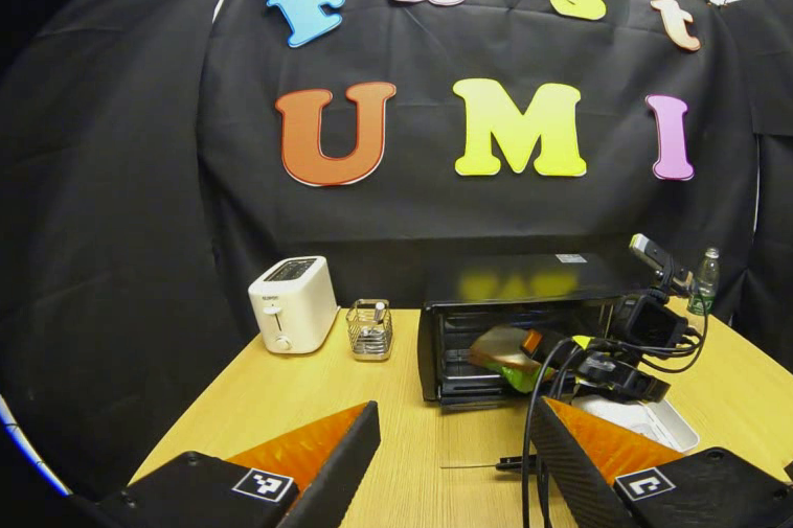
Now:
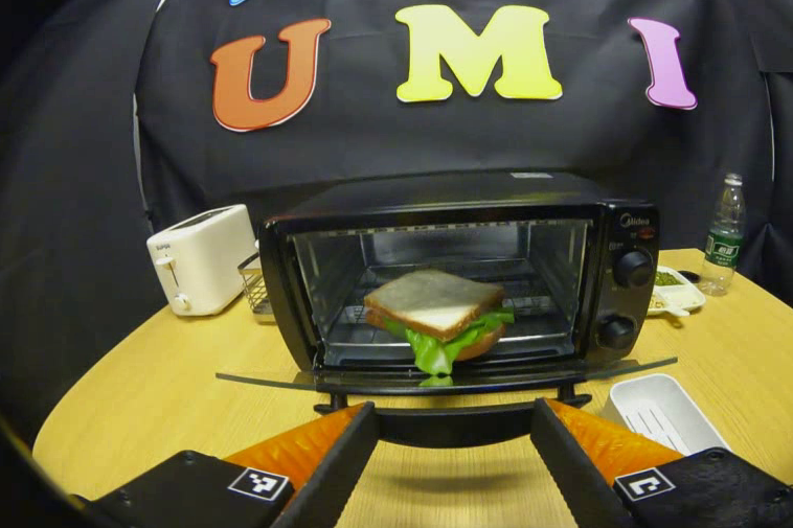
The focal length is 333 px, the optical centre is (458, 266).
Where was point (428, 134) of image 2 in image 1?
[478, 203]
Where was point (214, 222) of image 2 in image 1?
[311, 275]
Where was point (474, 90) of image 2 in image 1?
[517, 167]
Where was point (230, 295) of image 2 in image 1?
[323, 335]
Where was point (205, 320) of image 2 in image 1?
[302, 357]
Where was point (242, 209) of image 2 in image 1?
[323, 261]
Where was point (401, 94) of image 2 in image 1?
[458, 168]
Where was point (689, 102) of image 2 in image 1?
[688, 174]
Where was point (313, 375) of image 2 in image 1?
[437, 403]
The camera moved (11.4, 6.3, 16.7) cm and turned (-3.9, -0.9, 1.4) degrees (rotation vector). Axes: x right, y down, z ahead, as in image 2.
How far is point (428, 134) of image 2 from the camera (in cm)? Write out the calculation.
In image 1: (478, 203)
Lens distortion: too large to triangulate
Depth by eye ≈ 57.9 cm
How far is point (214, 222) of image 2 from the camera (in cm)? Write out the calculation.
In image 1: (311, 275)
Lens distortion: too large to triangulate
Depth by eye ≈ 41.8 cm
